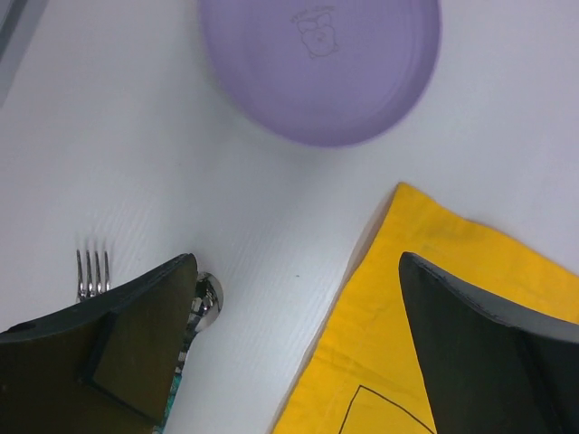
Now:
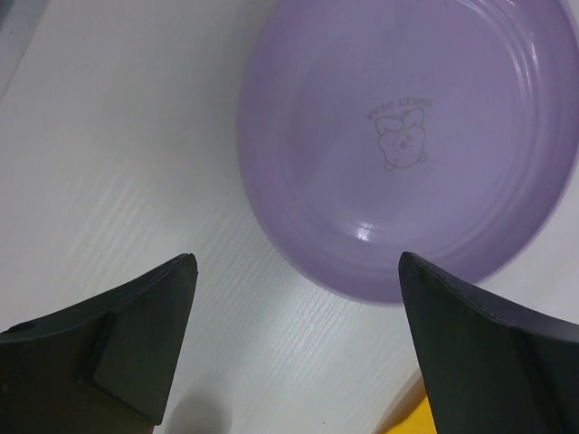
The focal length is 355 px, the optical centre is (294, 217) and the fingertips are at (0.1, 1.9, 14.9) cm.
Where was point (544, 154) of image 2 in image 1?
[421, 36]
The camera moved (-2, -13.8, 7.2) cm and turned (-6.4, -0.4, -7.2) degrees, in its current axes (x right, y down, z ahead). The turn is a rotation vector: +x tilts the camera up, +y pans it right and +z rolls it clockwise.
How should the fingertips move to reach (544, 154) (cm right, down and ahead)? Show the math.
Same point in image 1: (421, 36)
Lens distortion: small
Corrected for the turn = (421, 36) rotated by (6.4, 0.4, 7.2) degrees = (458, 2)
Parallax in y = 2 - 154 = -152 px
Pixels from centre = 2 - 217 = -215 px
Depth = (focal length * move down - pixels from centre * move ahead) / parallax = (355 * (-13.8) - (-215) * 7.2) / (-152) = (-4899 - (-1548)) / (-152) = -3351 / (-152) = 22.0 cm
Right of the camera: about 15.7 cm
Down from the camera: about -4.0 cm
From the fingertips = (right, down, depth) - fingertips = (15.7, -4.0, 22.0) - (0.1, 1.9, 14.9) = (15.6, -5.9, 7.1) cm
If I closed now, would that point be between the fingertips? no
